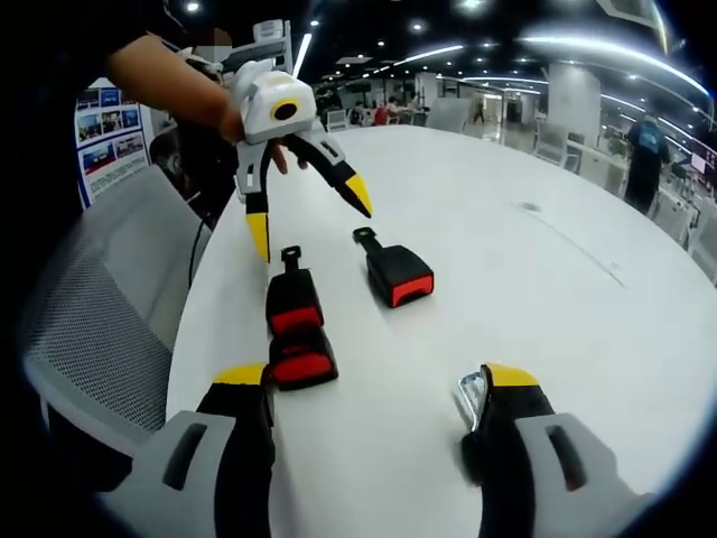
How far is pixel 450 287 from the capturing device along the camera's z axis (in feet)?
0.81

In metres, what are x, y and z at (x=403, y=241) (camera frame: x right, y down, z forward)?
(0.053, -0.031, 0.323)

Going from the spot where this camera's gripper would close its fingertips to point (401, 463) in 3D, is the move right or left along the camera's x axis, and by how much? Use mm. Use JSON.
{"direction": "right", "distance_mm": 21}

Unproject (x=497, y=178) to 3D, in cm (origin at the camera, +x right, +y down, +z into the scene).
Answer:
(34.6, -22.4, 52.2)

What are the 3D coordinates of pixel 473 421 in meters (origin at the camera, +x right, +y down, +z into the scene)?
(0.080, 0.117, 0.133)

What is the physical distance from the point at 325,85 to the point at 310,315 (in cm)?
695.1

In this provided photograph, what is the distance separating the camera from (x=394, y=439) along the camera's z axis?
13.3cm

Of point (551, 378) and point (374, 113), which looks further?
point (374, 113)

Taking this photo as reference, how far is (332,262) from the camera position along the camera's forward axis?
30.0 centimetres

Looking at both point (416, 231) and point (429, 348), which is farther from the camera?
point (416, 231)

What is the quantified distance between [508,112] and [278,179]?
5.93 m

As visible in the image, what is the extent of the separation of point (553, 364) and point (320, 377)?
0.21 m

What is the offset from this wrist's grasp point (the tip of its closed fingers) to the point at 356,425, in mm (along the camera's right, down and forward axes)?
(-10, 57, 19)

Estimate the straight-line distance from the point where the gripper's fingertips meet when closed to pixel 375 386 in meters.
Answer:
0.06

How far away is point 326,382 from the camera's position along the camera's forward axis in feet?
0.57

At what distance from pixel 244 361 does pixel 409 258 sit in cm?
19.9

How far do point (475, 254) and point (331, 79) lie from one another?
698.4 centimetres

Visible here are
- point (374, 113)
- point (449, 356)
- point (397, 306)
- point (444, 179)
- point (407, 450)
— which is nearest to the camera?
point (407, 450)

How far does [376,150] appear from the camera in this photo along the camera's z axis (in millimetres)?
819

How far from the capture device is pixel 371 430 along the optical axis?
0.14m

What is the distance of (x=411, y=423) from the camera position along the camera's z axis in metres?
0.14

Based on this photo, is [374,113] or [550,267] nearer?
[550,267]

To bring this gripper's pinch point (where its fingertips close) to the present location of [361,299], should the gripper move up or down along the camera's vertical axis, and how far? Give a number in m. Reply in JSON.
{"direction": "up", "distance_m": 0.025}

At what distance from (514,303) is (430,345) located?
0.362 feet

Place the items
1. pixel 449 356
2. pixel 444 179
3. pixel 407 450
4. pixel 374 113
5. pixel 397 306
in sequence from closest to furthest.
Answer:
pixel 407 450 → pixel 449 356 → pixel 397 306 → pixel 444 179 → pixel 374 113

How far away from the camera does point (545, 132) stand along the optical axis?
1951 mm

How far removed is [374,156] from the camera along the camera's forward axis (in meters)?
0.74
